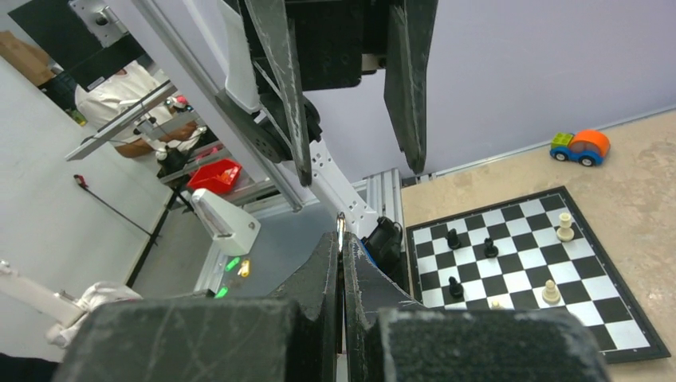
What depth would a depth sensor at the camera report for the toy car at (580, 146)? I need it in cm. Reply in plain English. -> 67.9 cm from the camera.
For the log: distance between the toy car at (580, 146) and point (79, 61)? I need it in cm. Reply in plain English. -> Straight line: 123.5 cm.
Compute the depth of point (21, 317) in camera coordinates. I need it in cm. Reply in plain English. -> Estimated at 191.3 cm.
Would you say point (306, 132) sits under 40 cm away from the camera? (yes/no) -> yes
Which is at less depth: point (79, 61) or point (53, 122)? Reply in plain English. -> The nearer one is point (79, 61).
